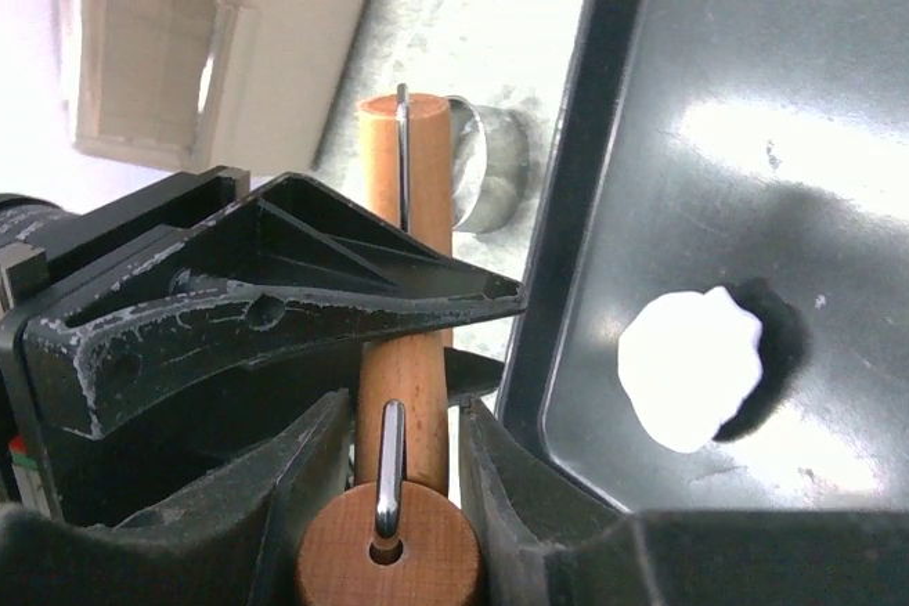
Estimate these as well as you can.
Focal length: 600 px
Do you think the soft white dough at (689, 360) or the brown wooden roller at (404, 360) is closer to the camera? The brown wooden roller
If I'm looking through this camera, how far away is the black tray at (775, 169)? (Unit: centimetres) 23.7 centimetres
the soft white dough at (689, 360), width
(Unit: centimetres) 5.6 centimetres
